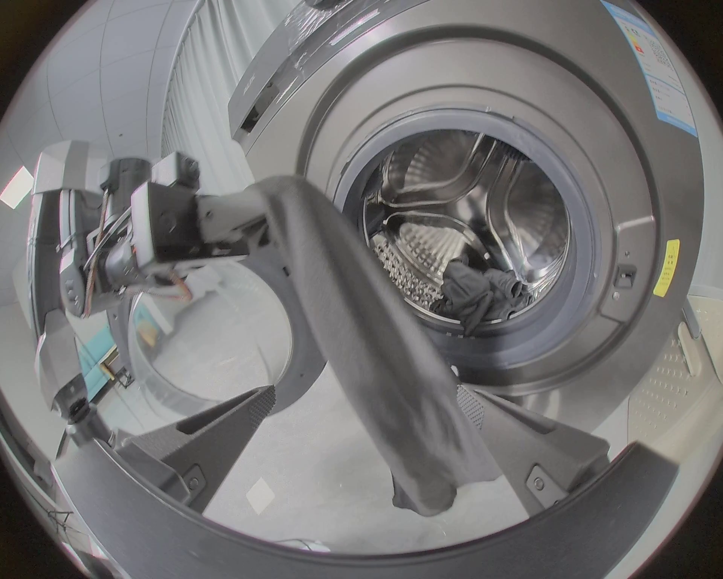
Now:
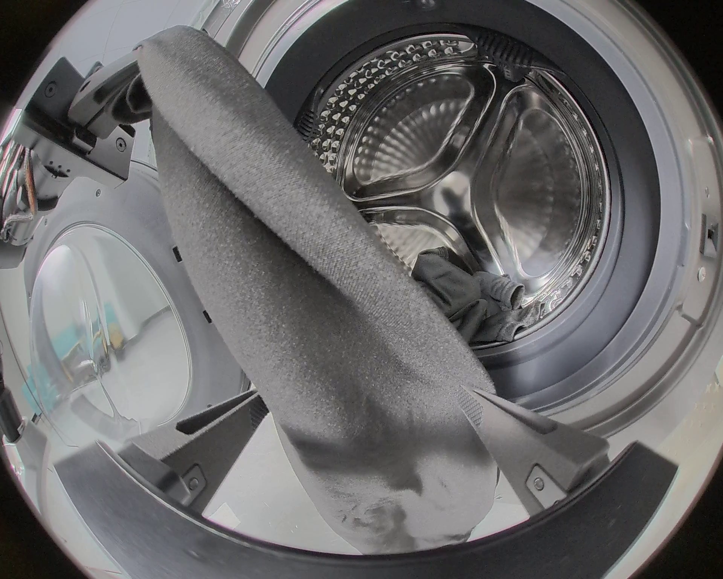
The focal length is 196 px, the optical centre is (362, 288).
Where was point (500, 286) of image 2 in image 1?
[504, 281]
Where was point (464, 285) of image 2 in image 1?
[478, 282]
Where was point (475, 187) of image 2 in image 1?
[490, 201]
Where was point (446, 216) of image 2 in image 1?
[467, 222]
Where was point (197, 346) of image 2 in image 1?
[298, 333]
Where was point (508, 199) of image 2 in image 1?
[518, 207]
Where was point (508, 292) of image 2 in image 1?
[510, 285]
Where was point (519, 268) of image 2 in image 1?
[524, 260]
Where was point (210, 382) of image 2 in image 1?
[305, 356]
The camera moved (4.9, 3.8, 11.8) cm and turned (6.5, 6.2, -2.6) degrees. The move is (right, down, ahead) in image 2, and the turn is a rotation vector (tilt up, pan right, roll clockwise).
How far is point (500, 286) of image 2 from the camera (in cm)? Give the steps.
Match in image 1: (504, 281)
Lens distortion: too large to triangulate
Depth by eye ~ 22.3 cm
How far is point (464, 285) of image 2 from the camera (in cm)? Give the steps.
Match in image 1: (478, 282)
Lens distortion: too large to triangulate
Depth by eye ~ 20.7 cm
